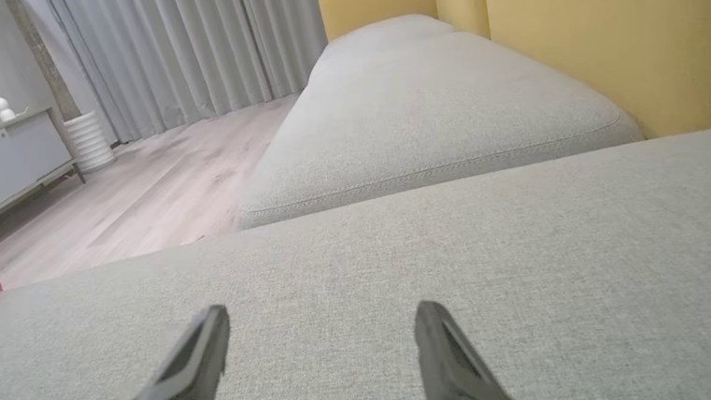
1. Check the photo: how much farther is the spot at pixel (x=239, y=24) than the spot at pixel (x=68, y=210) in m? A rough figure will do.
1.3 metres.
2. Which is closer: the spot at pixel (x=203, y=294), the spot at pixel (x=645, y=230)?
The spot at pixel (x=645, y=230).
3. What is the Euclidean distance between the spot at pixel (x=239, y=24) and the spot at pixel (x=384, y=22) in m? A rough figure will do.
1.5 metres.
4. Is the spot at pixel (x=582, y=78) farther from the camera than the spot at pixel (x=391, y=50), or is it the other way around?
The spot at pixel (x=391, y=50).
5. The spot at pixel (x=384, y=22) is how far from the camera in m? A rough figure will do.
2.6 metres.
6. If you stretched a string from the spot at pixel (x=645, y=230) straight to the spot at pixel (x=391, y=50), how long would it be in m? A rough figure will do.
1.2 metres.
